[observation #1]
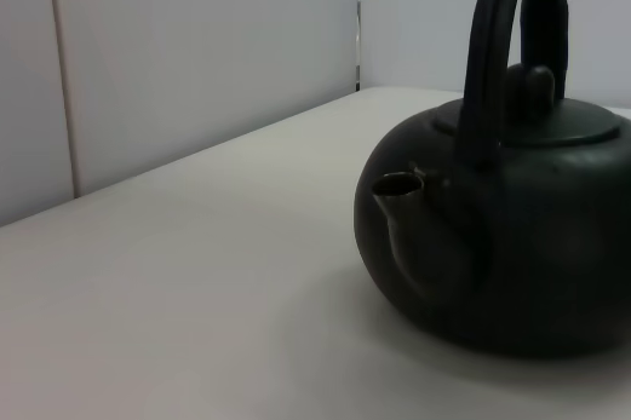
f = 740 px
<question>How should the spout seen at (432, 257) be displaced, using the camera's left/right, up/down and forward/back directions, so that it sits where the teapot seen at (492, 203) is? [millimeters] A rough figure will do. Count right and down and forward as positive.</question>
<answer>23, -19, 6</answer>
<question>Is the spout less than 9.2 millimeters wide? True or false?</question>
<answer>false</answer>
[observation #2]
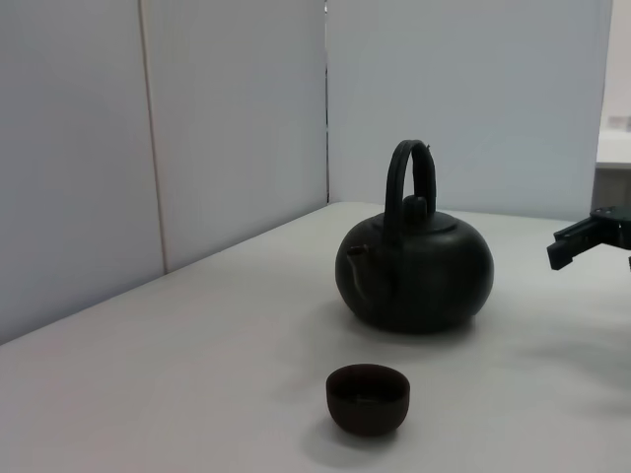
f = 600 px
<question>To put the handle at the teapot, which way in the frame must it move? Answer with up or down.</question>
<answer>down</answer>
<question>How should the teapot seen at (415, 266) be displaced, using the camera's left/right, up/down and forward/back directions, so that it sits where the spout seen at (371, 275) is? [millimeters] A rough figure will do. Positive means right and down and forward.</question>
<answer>-36, 6, -12</answer>
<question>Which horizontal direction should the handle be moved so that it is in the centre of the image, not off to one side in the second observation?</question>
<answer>left</answer>
